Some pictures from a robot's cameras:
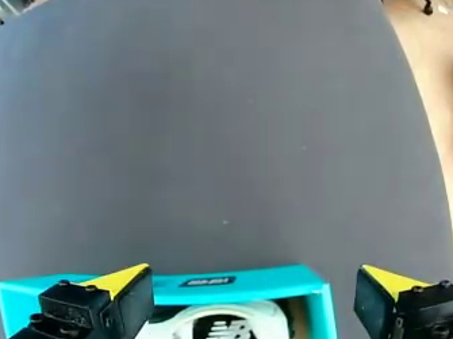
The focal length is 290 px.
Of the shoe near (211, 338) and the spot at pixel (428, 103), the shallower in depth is the shoe near (211, 338).
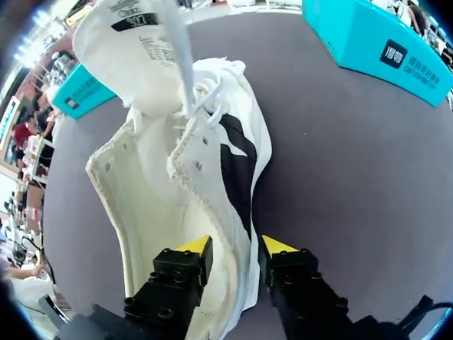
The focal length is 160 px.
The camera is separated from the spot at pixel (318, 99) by 17.4 centimetres.
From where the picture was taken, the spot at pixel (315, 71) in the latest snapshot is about 19.0 centimetres away.
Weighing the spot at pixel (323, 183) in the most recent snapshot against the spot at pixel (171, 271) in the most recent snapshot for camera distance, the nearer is the spot at pixel (171, 271) in the most recent snapshot.
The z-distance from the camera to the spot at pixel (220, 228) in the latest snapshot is 6.4 centimetres.
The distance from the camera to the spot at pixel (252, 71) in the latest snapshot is 21.3 centimetres.
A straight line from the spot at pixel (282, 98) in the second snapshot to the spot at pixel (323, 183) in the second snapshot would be 11.8 centimetres long.
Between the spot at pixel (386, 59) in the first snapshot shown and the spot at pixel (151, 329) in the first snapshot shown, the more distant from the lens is the spot at pixel (386, 59) in the first snapshot shown.
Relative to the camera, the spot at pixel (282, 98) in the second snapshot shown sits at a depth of 18.5 centimetres.
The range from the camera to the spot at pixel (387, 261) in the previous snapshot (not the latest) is 32.5 centimetres.
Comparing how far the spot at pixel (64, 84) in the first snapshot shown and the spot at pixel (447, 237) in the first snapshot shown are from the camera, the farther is the spot at pixel (64, 84) in the first snapshot shown.
